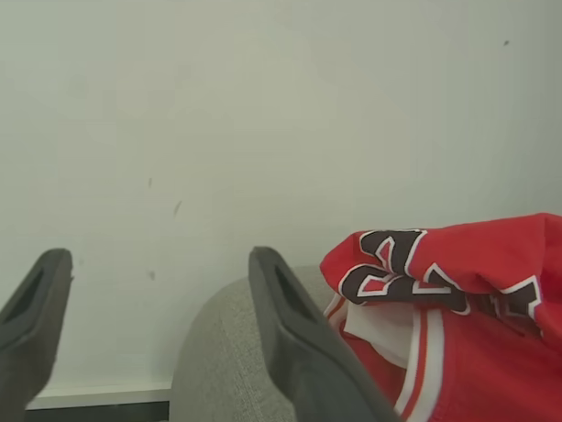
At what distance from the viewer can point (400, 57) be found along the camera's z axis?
0.538 metres

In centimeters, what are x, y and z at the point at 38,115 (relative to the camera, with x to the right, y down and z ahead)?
(-25.3, -10.4, 43.2)

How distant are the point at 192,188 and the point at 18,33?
24.2 cm

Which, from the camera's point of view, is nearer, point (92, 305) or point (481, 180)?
point (92, 305)

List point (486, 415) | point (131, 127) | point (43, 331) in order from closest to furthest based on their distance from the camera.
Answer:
point (43, 331) → point (486, 415) → point (131, 127)

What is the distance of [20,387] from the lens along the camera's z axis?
2.74 inches

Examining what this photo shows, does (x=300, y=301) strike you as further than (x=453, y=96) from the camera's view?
No

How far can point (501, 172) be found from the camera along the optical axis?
24.87 inches

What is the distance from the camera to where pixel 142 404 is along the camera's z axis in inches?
23.09

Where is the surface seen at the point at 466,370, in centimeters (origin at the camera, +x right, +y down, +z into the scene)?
(8.5, 7.4, 22.1)

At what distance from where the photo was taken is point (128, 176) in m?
0.484

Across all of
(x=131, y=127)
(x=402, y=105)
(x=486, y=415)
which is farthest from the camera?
(x=402, y=105)

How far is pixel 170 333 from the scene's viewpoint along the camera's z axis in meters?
0.569

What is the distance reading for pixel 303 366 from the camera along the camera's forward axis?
79 millimetres

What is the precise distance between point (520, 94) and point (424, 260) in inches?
17.65

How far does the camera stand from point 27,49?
0.411m

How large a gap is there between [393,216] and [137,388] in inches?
16.38

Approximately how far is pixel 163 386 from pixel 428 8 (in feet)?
1.847

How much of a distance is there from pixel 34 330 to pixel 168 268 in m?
0.474

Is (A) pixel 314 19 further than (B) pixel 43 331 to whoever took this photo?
Yes

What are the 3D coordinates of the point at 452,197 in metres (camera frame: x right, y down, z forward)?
(0.212, -0.015, 0.624)

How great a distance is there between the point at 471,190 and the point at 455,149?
2.54 inches

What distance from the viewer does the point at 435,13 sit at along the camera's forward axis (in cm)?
53.3
